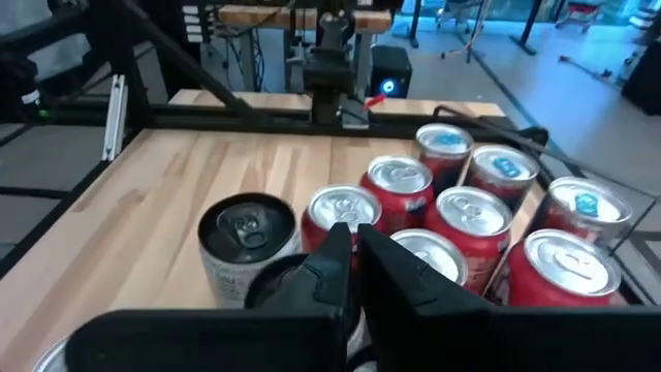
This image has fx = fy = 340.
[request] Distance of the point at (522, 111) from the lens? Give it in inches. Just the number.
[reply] 108.6
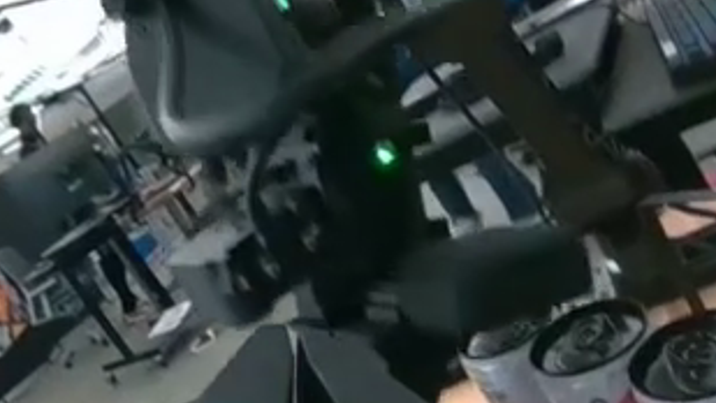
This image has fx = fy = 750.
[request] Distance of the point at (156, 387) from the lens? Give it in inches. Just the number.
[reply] 156.3
